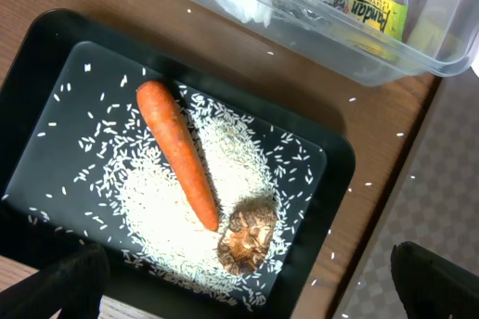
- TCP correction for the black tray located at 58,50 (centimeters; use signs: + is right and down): -15.9, -3.9
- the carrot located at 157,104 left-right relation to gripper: left
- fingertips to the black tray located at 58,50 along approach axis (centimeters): 18.9
